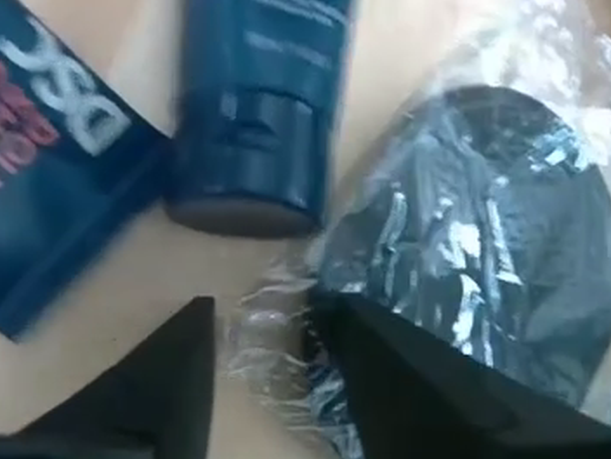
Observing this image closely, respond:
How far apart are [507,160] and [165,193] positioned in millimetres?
70

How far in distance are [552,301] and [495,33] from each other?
0.220ft

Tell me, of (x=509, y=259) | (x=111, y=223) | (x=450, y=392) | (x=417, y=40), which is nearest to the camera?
(x=450, y=392)

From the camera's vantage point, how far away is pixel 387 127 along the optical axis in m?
0.133

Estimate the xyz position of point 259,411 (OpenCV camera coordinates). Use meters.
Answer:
(-0.010, 0.036, 0.113)

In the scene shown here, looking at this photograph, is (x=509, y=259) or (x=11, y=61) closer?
(x=11, y=61)

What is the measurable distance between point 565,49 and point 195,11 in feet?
0.306

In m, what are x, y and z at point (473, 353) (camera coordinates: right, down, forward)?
(0.031, 0.023, 0.111)

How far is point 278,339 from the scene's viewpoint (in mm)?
108

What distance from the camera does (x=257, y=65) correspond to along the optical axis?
0.304 ft

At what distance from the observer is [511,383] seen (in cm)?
7.4

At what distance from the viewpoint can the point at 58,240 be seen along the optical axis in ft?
0.289

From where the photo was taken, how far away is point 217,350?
10.9 cm

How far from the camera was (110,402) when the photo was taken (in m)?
0.062

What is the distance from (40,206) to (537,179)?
3.81 inches

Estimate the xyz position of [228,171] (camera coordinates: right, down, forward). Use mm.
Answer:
(-12, -9, 87)

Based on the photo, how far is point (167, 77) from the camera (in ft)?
0.360

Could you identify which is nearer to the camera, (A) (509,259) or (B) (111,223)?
(B) (111,223)

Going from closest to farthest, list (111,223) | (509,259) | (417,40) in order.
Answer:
(111,223), (509,259), (417,40)

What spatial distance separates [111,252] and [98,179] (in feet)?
0.055

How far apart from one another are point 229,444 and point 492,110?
0.086 meters

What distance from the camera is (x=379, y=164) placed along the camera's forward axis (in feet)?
0.377
